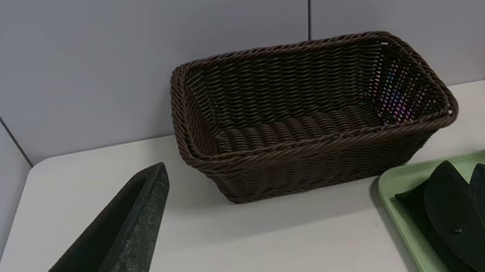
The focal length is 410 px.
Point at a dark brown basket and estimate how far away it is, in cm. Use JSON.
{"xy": [302, 115], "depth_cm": 57.6}
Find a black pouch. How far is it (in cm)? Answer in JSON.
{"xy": [439, 206], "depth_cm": 41.4}
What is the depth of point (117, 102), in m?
0.530
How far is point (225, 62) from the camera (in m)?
0.511
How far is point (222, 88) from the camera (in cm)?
53.0
